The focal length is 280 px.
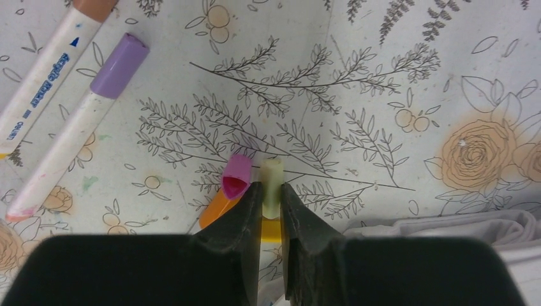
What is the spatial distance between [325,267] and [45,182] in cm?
16.3

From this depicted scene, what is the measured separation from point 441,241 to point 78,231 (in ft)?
0.631

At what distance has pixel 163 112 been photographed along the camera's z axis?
0.142 m

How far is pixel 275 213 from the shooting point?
15.6 cm

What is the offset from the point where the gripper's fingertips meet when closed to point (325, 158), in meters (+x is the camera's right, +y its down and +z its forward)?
(0.030, -0.016, 0.001)

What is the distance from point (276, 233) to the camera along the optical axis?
0.157m

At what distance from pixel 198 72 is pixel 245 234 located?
0.090 meters

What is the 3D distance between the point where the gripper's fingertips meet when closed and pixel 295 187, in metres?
0.015

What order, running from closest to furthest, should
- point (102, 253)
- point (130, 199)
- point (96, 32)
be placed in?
point (102, 253) → point (96, 32) → point (130, 199)

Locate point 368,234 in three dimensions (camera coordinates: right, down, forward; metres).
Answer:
(0.055, 0.045, 0.158)

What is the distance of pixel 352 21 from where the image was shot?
0.129 meters

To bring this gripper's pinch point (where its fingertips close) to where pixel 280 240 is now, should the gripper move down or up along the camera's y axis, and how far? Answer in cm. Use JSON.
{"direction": "down", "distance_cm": 3.1}

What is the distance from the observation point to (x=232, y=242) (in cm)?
7.2

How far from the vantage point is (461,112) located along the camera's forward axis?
143 mm

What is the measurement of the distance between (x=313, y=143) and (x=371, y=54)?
0.052 meters

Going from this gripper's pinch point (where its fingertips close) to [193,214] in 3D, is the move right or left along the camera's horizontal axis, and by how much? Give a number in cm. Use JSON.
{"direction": "left", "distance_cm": 4.5}

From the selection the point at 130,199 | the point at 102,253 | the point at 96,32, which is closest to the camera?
the point at 102,253

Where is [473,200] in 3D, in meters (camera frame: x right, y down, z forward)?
(0.117, 0.026, 0.160)

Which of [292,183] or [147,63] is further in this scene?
[292,183]

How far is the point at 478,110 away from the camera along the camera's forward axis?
143 mm

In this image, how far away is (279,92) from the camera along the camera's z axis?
139mm

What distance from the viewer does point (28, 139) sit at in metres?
0.146

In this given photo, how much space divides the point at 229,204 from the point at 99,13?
0.108 metres

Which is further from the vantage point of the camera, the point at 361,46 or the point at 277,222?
the point at 277,222

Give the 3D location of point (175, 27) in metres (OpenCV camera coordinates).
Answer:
(-0.046, -0.061, 0.129)

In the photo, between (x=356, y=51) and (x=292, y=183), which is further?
(x=292, y=183)

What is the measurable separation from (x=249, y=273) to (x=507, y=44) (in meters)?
0.159
